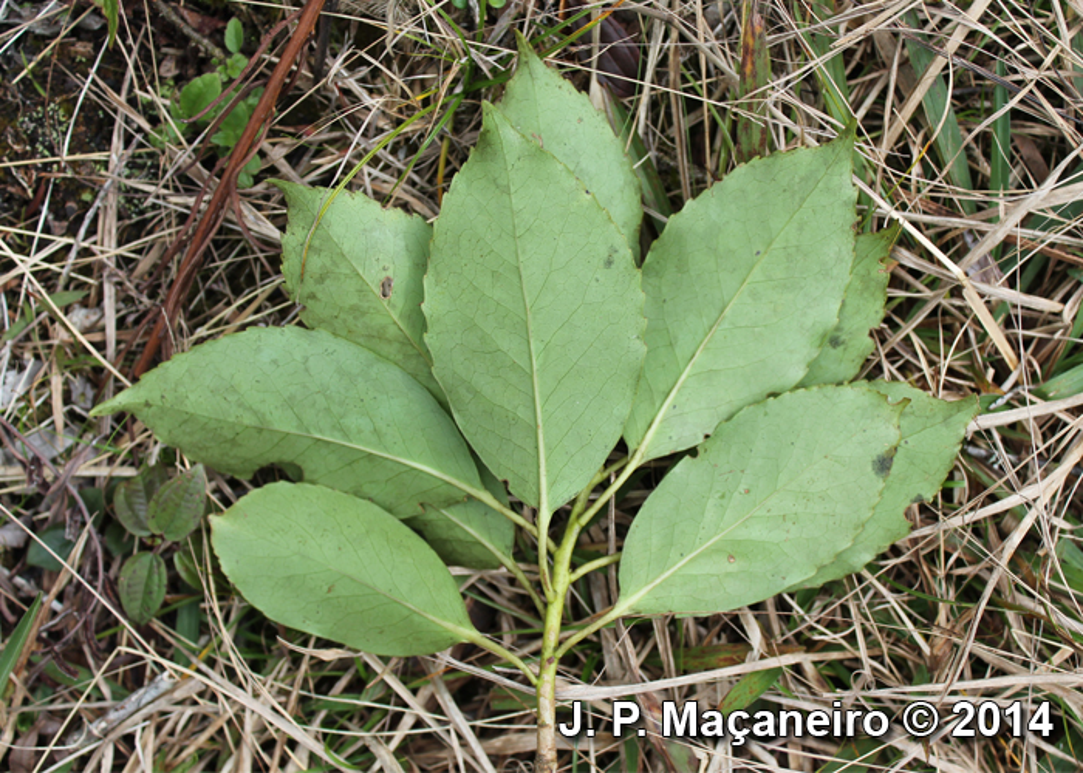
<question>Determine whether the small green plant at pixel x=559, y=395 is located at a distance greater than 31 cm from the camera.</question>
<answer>No</answer>
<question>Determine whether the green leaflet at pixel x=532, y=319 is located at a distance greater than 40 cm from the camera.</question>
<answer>No</answer>
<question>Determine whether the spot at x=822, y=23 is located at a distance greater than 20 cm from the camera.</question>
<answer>Yes</answer>
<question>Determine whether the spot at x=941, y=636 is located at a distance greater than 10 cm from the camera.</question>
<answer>Yes</answer>
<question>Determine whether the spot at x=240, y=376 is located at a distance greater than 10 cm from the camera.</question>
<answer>Yes</answer>
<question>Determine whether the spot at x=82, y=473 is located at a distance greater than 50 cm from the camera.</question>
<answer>No</answer>
